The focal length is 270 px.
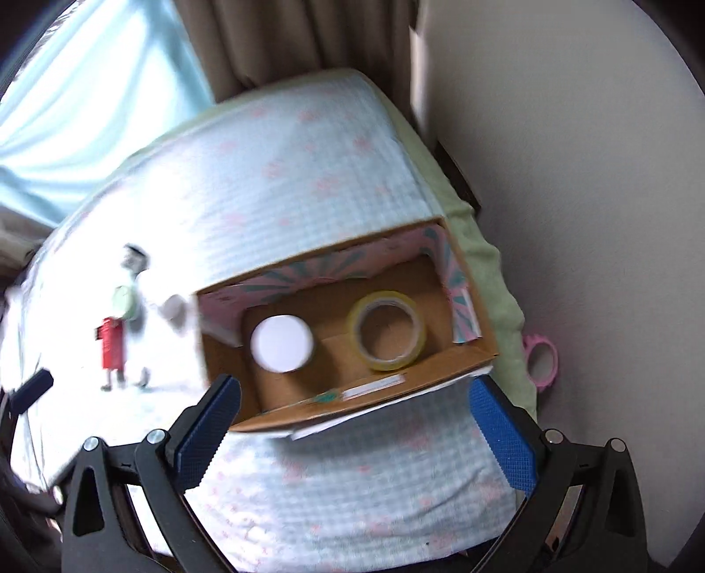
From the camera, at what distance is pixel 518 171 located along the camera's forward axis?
399 millimetres

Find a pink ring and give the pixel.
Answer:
[540,361]

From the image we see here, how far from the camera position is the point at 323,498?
1.010 ft

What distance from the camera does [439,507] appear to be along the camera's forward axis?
0.946 feet

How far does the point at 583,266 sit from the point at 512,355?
193 millimetres

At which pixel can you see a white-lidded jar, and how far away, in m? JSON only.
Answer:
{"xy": [282, 343], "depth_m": 0.312}

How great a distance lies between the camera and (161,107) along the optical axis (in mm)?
568

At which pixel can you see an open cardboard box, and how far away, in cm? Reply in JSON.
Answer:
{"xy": [352, 407], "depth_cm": 25.0}

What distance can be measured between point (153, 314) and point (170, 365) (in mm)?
105

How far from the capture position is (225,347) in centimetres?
32.5

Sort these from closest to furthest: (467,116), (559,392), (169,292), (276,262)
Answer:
(276,262) → (169,292) → (559,392) → (467,116)

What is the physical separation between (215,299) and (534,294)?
1.895 ft

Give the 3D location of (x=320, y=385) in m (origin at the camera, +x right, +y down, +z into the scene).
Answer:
(-0.042, 0.113, 0.351)

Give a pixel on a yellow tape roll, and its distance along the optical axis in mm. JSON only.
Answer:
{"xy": [387, 331], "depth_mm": 358}

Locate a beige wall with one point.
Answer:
(594,176)

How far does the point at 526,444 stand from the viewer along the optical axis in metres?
0.062

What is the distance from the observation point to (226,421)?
0.306 ft

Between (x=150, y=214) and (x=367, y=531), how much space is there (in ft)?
2.348

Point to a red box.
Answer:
(112, 344)

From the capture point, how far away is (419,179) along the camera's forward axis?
407 millimetres

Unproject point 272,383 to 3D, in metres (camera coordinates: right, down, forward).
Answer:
(-0.111, 0.114, 0.354)

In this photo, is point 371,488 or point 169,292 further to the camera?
point 169,292

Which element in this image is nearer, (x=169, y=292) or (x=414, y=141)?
(x=169, y=292)
